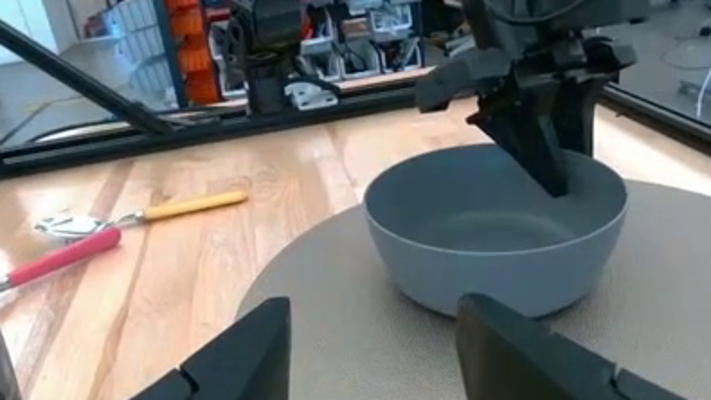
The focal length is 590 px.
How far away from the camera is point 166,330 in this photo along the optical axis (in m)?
0.378

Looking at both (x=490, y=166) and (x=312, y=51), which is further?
(x=312, y=51)

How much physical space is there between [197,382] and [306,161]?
56.2cm

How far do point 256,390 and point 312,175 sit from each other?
52.0 cm

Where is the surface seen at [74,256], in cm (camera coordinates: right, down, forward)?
(-23.6, 4.7, 47.0)

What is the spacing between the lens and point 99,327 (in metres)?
0.390

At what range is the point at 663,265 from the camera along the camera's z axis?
1.257ft

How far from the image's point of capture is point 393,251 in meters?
0.339

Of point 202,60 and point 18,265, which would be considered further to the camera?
point 202,60

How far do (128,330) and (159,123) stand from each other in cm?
38.8

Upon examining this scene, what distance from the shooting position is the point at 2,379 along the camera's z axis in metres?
0.267

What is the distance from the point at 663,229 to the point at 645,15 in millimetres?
153

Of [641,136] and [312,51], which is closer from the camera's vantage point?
[641,136]

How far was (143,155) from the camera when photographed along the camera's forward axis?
2.311 ft

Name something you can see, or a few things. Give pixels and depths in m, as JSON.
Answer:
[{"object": "bowl", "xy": [494, 233], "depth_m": 0.437}]

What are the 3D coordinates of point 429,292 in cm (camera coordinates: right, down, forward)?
(4.1, 5.3, 33.7)

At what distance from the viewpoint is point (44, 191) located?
63.7cm

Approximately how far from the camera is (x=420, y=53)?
2.361m
